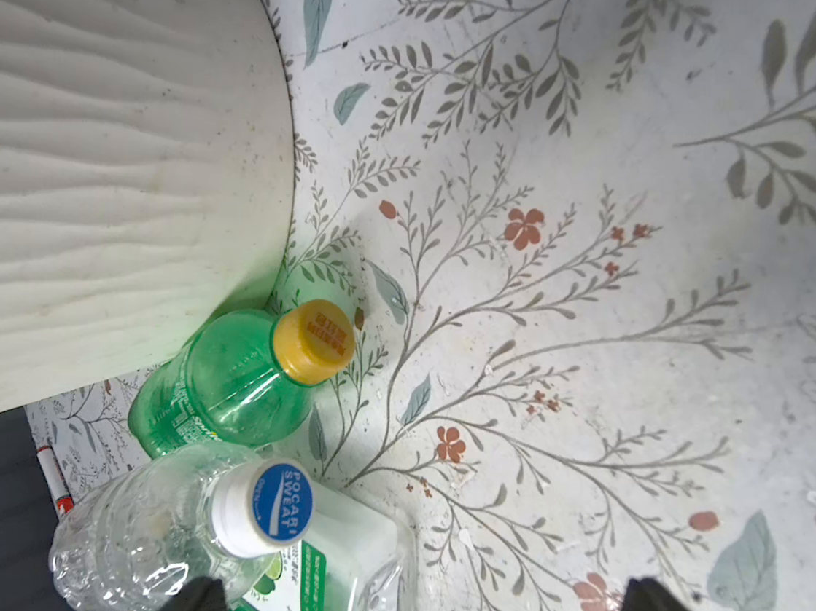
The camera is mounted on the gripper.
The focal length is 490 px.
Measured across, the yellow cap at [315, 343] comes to 3.2 centimeters.
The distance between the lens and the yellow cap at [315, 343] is 19.2 centimeters.
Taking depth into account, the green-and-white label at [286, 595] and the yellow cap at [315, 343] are 12.2 centimeters apart.
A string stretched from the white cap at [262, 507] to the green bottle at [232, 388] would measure 6.3 centimeters.
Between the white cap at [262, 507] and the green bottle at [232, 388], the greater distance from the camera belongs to the green bottle.
